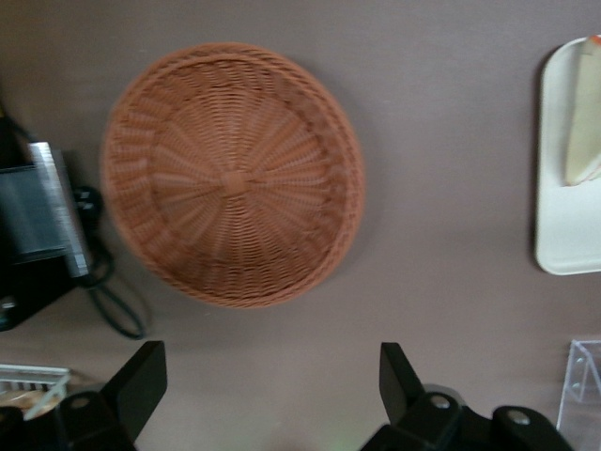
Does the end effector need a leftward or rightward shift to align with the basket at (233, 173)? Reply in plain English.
Left, judging by the image.
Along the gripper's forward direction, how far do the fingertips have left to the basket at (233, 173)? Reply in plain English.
That'd be 289 millimeters.
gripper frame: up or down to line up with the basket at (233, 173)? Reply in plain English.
Move up.
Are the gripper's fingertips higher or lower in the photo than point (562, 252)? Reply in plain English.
In the photo, the gripper's fingertips appear lower than point (562, 252).
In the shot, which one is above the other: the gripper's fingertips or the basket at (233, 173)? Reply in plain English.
In the shot, the basket at (233, 173) is above the gripper's fingertips.
